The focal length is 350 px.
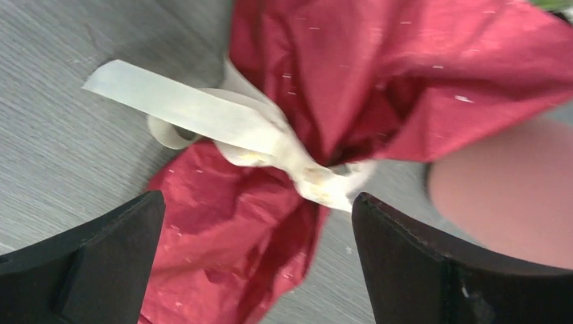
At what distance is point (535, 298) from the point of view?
0.053 meters

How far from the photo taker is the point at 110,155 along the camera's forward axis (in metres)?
0.229

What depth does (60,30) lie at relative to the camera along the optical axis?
0.188m

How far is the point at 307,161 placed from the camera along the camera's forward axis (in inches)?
7.77

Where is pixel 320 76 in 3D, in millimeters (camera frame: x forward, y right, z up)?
(189, 18, 47)

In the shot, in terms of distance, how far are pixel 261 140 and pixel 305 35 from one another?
0.060 metres

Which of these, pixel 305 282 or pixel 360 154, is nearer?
pixel 360 154

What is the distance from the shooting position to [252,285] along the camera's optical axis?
10.94 inches

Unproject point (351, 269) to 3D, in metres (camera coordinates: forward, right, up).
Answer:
(0.368, 0.067, -0.112)

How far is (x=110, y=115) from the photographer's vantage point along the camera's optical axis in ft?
0.713

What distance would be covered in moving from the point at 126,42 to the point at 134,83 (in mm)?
33

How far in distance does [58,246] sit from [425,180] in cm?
32.7

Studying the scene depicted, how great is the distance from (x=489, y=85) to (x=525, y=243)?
0.117 metres

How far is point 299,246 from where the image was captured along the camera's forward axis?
9.99 inches

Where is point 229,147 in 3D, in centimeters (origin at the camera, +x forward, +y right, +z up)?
(20.3, -3.4, 0.9)

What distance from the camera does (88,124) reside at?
0.705 ft

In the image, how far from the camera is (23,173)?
21.3 cm

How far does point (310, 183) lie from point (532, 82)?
0.517 feet

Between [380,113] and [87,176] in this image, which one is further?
[87,176]

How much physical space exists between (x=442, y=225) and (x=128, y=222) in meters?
0.357

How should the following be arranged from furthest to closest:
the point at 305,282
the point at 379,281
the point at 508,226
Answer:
the point at 305,282, the point at 508,226, the point at 379,281

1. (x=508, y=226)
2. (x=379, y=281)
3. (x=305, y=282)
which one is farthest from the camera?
(x=305, y=282)

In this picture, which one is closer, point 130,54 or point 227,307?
point 130,54
